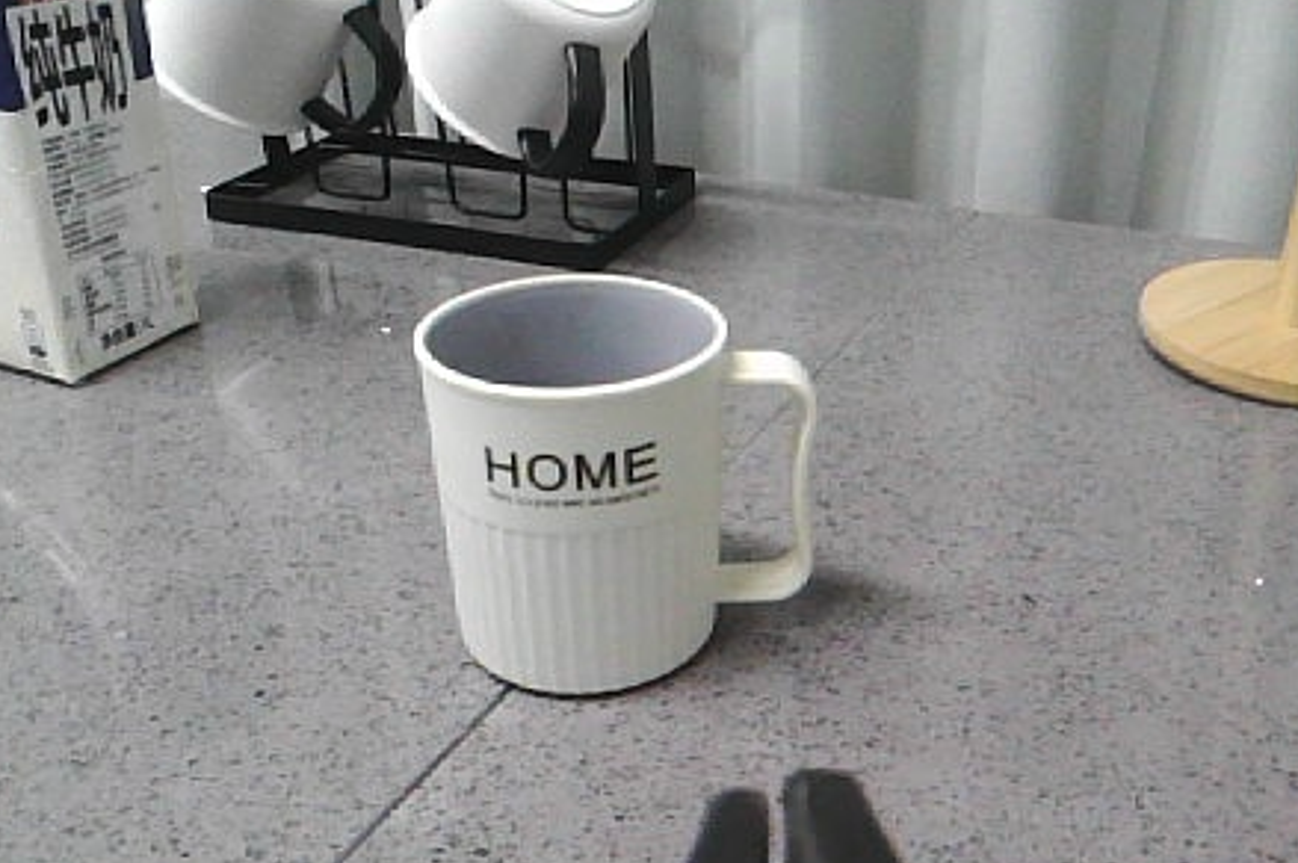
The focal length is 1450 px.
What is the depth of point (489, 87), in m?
0.640
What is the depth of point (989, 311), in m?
0.651
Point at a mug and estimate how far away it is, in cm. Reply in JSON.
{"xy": [554, 341], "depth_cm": 41.8}
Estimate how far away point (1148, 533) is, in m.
0.485
